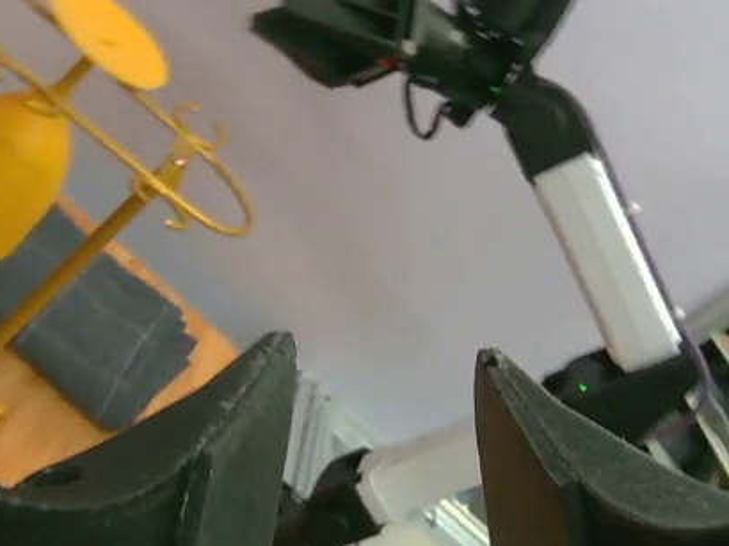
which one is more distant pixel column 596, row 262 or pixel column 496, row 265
Pixel column 496, row 265
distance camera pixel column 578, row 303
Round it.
36 inches
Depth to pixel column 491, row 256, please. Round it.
35 inches
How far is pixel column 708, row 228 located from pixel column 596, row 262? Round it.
16 inches
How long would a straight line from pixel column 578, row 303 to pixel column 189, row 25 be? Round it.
23 inches
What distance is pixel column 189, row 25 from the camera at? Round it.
31 inches
